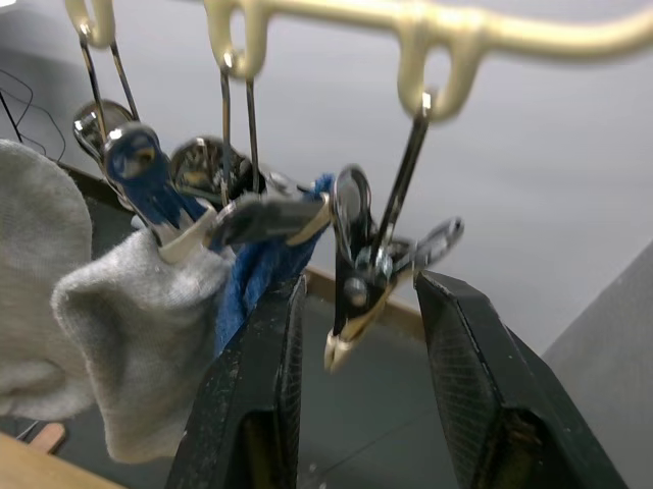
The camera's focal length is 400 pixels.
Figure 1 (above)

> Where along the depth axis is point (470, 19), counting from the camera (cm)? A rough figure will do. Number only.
9
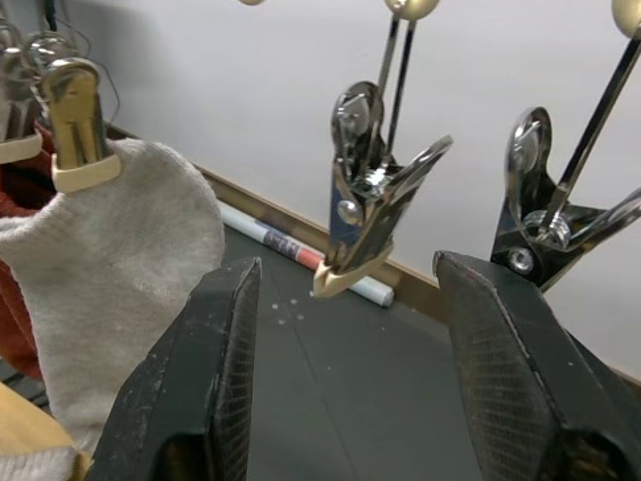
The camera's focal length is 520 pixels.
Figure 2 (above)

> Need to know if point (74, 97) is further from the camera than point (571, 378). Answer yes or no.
Yes.
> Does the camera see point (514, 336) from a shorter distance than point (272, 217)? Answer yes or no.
Yes.
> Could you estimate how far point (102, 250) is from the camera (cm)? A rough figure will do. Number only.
21
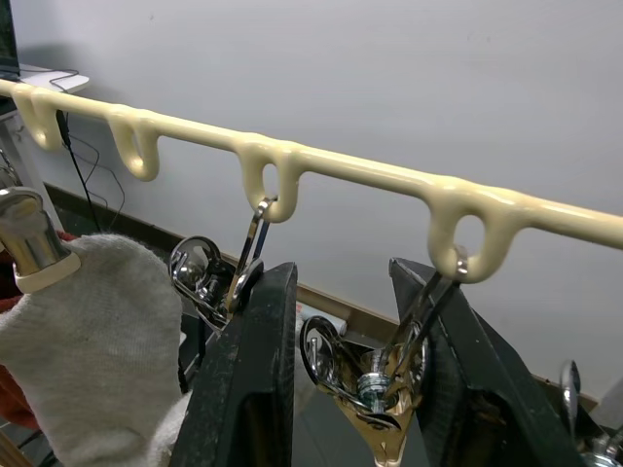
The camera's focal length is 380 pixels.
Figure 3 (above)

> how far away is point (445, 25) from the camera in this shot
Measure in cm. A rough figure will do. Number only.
66
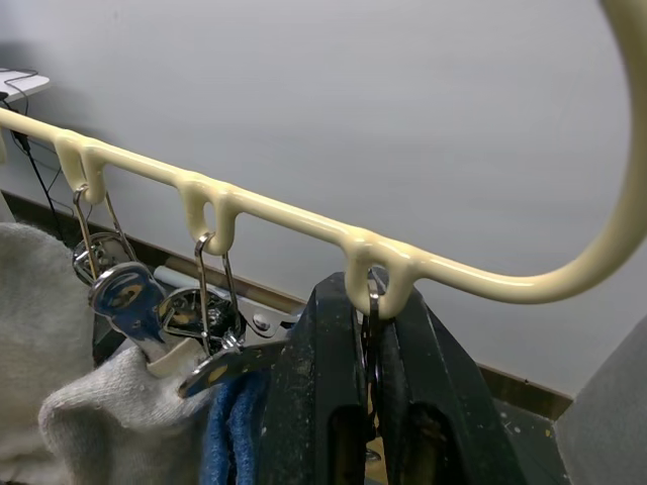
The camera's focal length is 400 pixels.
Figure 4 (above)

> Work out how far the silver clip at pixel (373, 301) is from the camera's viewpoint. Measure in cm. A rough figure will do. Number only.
8
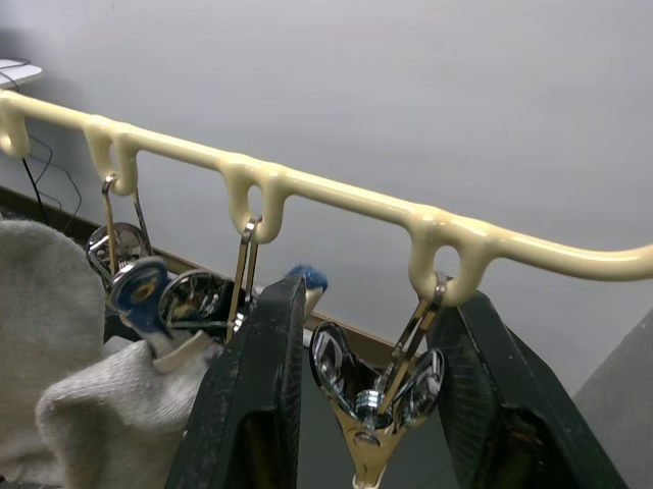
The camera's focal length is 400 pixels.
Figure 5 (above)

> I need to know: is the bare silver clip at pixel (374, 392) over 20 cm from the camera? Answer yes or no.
No.
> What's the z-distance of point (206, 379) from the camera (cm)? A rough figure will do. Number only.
7
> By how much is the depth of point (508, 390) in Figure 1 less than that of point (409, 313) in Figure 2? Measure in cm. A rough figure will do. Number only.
115
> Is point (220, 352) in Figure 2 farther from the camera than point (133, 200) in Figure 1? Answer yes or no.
No.
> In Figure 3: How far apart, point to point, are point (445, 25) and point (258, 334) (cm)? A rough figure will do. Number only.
74
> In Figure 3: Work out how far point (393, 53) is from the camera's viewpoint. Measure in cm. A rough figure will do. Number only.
71
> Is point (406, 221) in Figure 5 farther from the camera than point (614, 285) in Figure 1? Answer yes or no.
No.
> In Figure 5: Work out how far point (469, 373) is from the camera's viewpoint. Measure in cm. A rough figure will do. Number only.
7
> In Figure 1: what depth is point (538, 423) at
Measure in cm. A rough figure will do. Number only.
6
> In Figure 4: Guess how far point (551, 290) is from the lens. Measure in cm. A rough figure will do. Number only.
7
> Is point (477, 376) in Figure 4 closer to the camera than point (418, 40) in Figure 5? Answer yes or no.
Yes.
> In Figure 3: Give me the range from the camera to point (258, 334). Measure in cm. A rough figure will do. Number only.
7
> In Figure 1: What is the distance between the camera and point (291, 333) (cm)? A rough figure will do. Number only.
8
